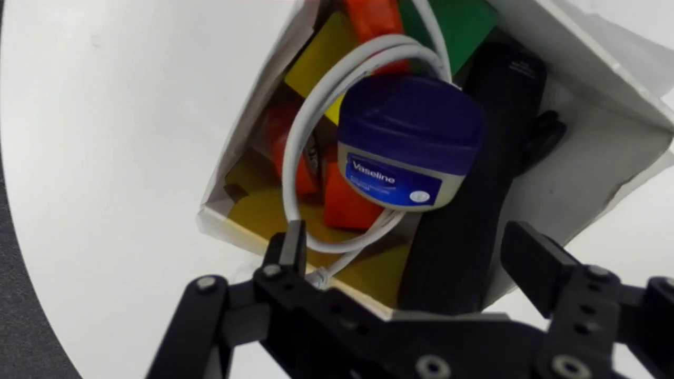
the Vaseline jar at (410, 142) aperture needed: 6.7 centimetres
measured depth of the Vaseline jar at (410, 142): 16.6 centimetres
